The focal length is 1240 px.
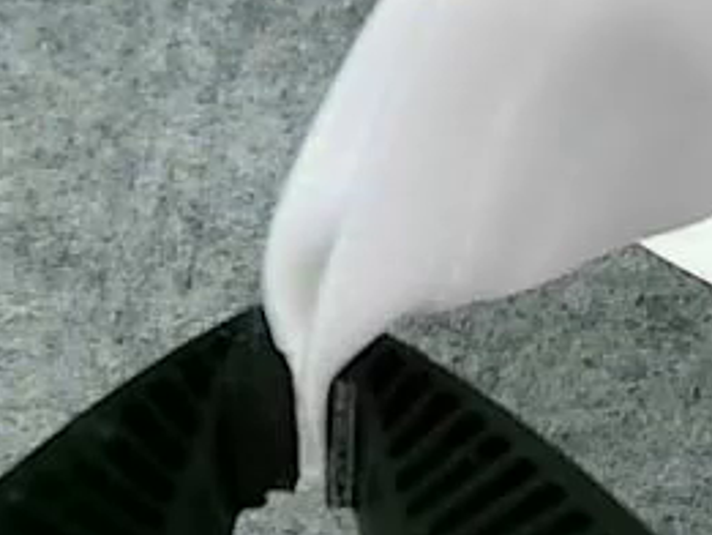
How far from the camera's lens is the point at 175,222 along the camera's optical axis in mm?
170

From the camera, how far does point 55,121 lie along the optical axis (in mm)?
161

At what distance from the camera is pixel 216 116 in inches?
6.32

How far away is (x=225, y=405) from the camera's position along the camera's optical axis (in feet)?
0.389

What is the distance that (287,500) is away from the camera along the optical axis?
201mm

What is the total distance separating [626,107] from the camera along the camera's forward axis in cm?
14.5

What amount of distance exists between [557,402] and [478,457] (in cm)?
8.1

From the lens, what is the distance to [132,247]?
17.3 centimetres

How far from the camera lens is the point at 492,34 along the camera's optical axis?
5.39 inches

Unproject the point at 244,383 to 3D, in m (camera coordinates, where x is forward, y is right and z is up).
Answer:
(0.122, -0.011, -0.011)

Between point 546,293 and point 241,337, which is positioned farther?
point 546,293

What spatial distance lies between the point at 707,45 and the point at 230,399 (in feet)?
0.225

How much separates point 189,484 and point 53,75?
0.229 ft

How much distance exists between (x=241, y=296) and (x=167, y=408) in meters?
0.061

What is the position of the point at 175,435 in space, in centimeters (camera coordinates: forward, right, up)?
(11.4, -1.6, -1.5)

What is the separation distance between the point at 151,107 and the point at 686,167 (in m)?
0.068

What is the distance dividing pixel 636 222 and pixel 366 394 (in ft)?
0.163

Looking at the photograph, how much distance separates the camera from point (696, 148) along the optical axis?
0.492 feet

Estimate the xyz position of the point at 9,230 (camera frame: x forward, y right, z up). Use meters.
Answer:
(0.171, -0.048, 0.005)

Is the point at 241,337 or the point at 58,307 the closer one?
the point at 241,337
